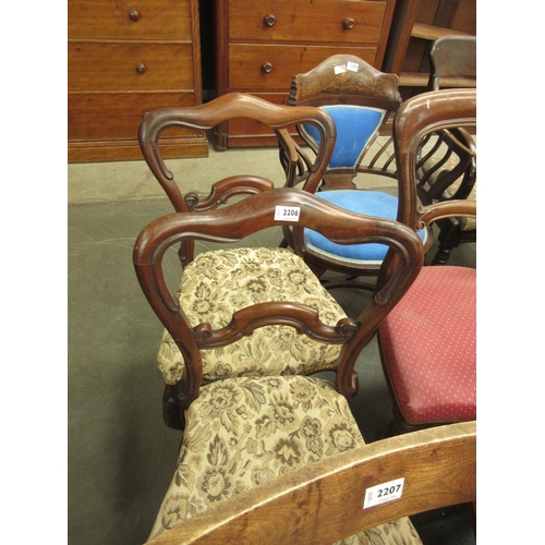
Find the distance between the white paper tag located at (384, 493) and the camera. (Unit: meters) 0.571 meters
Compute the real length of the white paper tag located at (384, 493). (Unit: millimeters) 53 millimeters
